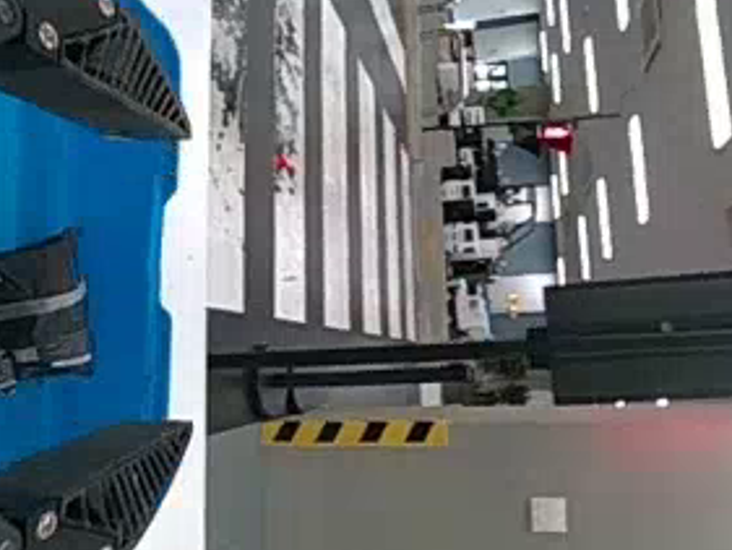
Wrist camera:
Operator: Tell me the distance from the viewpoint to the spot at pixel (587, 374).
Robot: 1.53 m, roughly.
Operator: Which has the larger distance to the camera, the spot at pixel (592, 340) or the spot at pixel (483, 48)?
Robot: The spot at pixel (483, 48) is more distant.
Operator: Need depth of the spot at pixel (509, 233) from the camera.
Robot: Somewhere near 8.92 m.
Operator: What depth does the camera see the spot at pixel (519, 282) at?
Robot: 8.86 m from the camera.
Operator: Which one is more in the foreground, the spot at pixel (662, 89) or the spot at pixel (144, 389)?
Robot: Should be the spot at pixel (144, 389).
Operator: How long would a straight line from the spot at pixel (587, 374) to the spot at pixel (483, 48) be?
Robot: Somewhere around 7.71 m.
